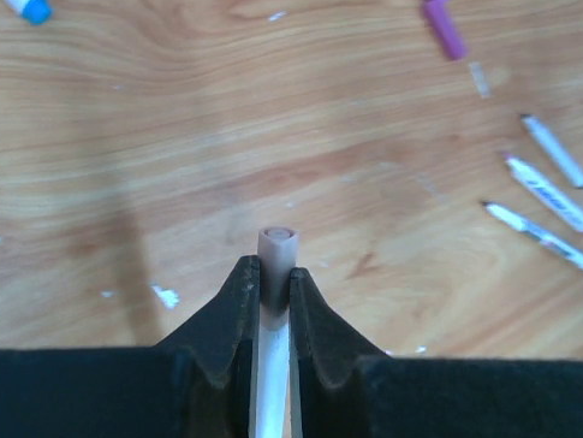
The z-distance from the camera to the spot at pixel (366, 416) is 3.2 centimeters.
Of the pair the spot at pixel (332, 61) and the spot at pixel (102, 241), the one farther out is the spot at pixel (332, 61).
The straight-line distance between the spot at pixel (411, 78) and the spot at pixel (314, 350) is 25.6 centimeters.
Of the spot at pixel (411, 78) and the spot at pixel (314, 350), the more remote from the camera is the spot at pixel (411, 78).
Between the spot at pixel (277, 293) and the spot at pixel (309, 176), the nearer to the camera turns out to be the spot at pixel (277, 293).
